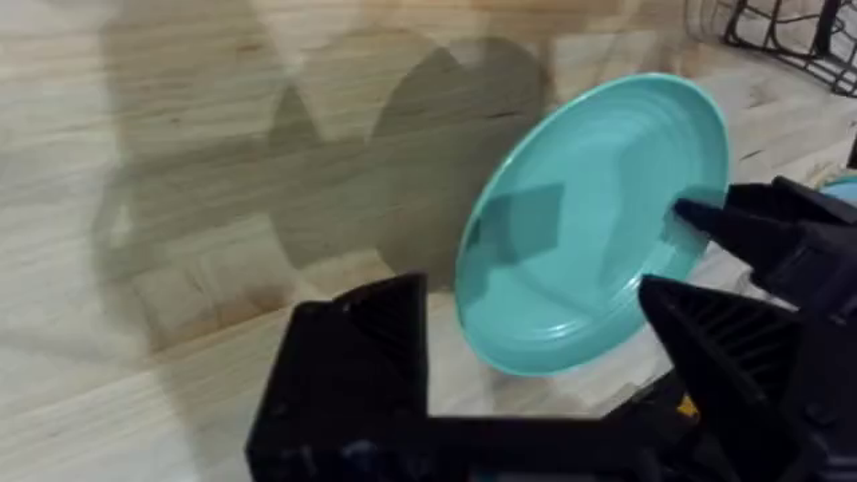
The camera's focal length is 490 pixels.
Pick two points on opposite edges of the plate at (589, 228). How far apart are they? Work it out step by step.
Physical size ≈ 16.8 cm
Edge pixels: (474, 348), (707, 96)
Size in the image = √((707 − 474)² + (348 − 96)²) = 343 px
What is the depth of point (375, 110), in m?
0.289
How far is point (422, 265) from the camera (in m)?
0.348
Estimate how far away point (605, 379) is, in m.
0.559
